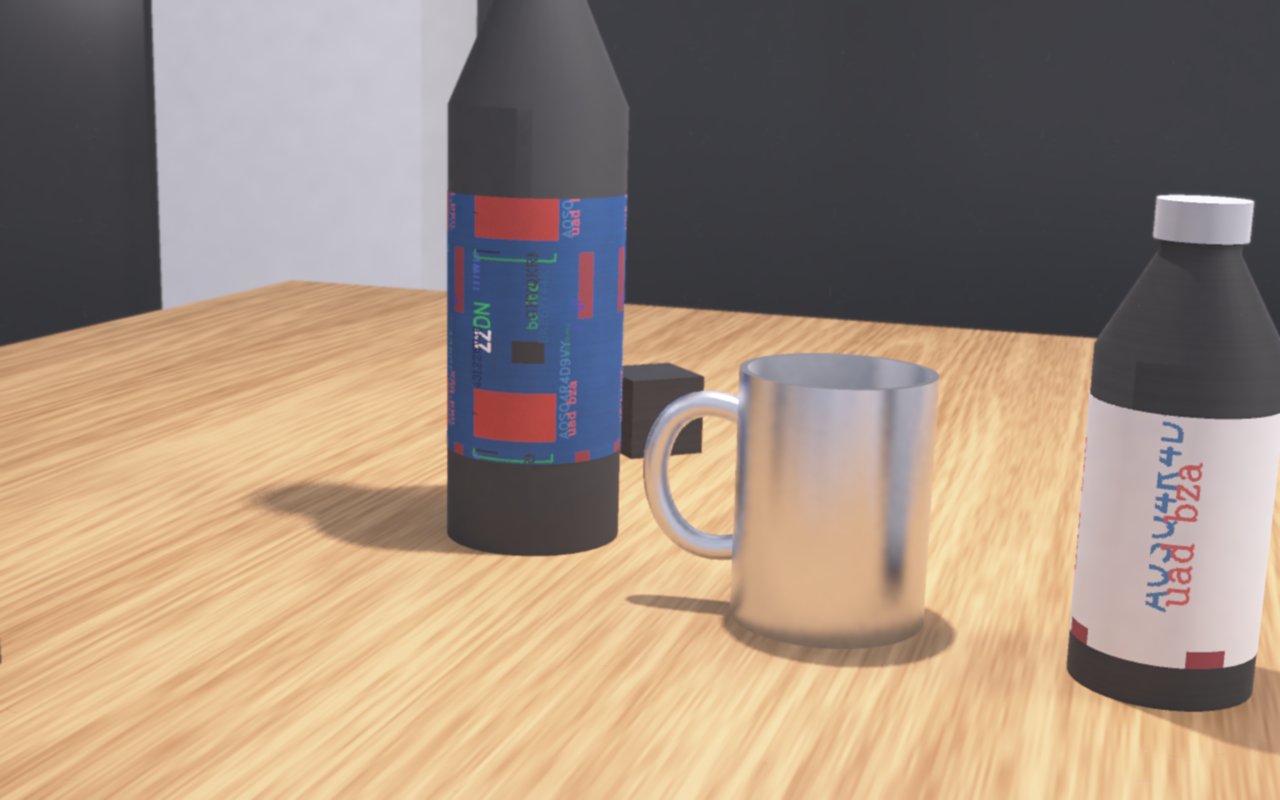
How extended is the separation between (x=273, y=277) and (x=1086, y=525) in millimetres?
2741

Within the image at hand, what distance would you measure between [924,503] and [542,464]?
167mm

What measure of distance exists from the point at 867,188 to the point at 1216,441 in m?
3.498

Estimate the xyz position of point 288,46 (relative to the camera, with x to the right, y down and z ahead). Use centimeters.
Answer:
(-66.6, -66.9, 302.1)

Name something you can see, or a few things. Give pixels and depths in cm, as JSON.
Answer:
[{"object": "mug", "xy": [817, 495], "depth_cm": 56.4}]

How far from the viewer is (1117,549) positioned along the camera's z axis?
0.526 m

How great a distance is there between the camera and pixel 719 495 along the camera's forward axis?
2.546 feet

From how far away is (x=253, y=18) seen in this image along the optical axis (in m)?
3.032

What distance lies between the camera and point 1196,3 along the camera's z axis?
164.32 inches

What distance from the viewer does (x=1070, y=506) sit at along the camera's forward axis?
30.45 inches

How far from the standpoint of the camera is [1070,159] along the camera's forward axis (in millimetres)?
4134

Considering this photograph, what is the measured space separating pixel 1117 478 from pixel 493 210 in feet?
0.880

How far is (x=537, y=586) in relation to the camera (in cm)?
63.4

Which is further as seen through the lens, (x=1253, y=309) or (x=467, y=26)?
(x=467, y=26)

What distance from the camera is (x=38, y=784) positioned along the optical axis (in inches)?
17.75

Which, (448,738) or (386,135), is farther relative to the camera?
(386,135)

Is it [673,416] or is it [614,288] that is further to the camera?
[614,288]

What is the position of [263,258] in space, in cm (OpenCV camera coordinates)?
(-73.7, -27.7, 312.3)
